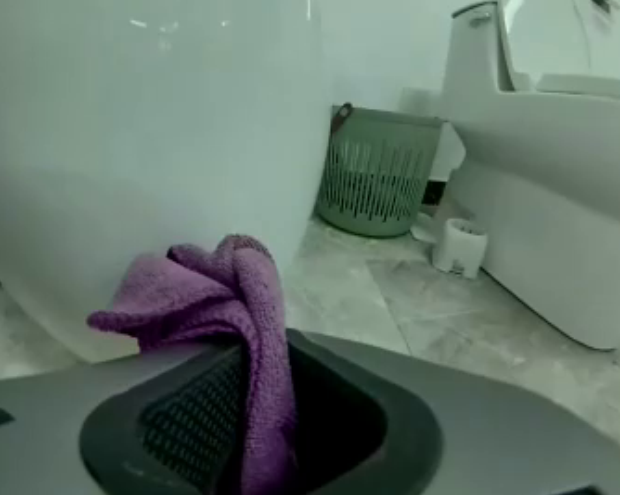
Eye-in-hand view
1. I'd like the distance from the camera to the spot at column 368, row 158.
A. 62.9 centimeters
B. 42.2 centimeters
A.
2. For my depth test, please say which of the purple cloth at column 221, row 306 and the spot at column 476, row 17 is the farther object.
A. the purple cloth at column 221, row 306
B. the spot at column 476, row 17
B.
3. Which is more close to camera, the spot at column 372, row 330 or the spot at column 448, row 206?
A. the spot at column 448, row 206
B. the spot at column 372, row 330
B.
